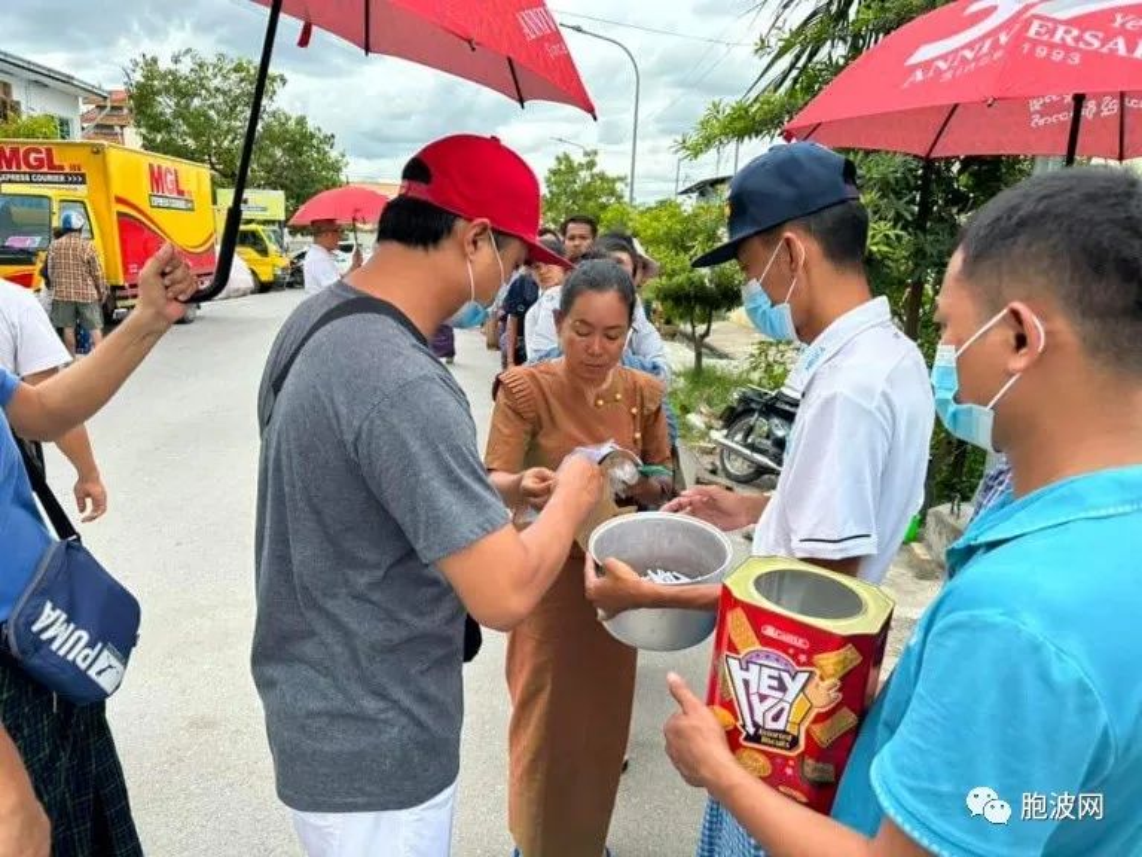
Question: Estimate how far the stainless steel bowl @ <668, 555> lies from the navy blue cap @ <782, 192> in the physical scene. Reply in plain English.
Answer: A string stretched from the navy blue cap @ <782, 192> to the stainless steel bowl @ <668, 555> would measure 57.0cm.

Question: Estimate how far the snack can @ <796, 670> lies from the blue face mask @ <967, 411> in the physical scene. Reply in plain English.
Answer: A string stretched from the blue face mask @ <967, 411> to the snack can @ <796, 670> would measure 32.4cm.

Question: Estimate how far the red baseball cap @ <484, 188> lies from the spot at <1013, 662> in the physical scene. Reply in plain English.
Answer: A string stretched from the spot at <1013, 662> to the red baseball cap @ <484, 188> would measure 81.9cm.

Question: Estimate how far the spot at <1101, 711> lies from the spot at <1096, 323> in the physical scene. Reply in plain English.
Answer: A string stretched from the spot at <1096, 323> to the spot at <1101, 711> would measure 32.8cm.

Question: How far into the scene is the red baseball cap @ <484, 188>, counting from the camera? Reply in plain English.
Answer: Looking through the camera, the red baseball cap @ <484, 188> is about 123.6cm away.

